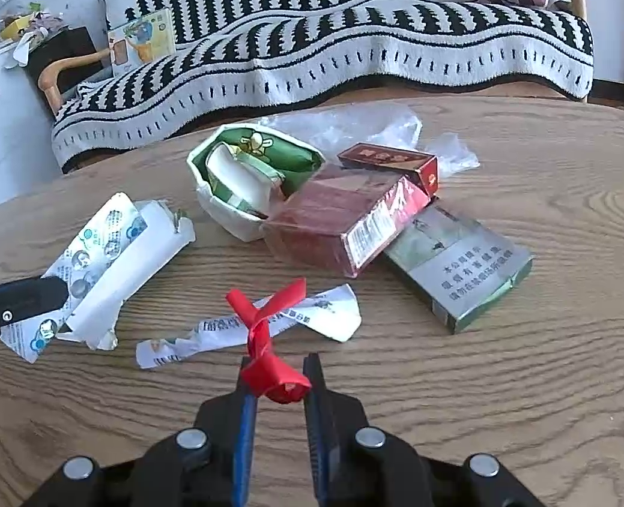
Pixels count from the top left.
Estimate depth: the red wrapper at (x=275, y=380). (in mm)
That's 94 millimetres.
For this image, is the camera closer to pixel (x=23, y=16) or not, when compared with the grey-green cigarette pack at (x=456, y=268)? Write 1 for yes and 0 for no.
0
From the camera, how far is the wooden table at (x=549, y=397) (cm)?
Approximately 12.1 centimetres.
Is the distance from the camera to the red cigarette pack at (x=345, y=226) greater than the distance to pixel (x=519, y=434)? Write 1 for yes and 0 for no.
1
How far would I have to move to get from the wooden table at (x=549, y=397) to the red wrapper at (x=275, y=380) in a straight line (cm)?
roughly 11.5 centimetres
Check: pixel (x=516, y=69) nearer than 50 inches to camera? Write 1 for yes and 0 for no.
1
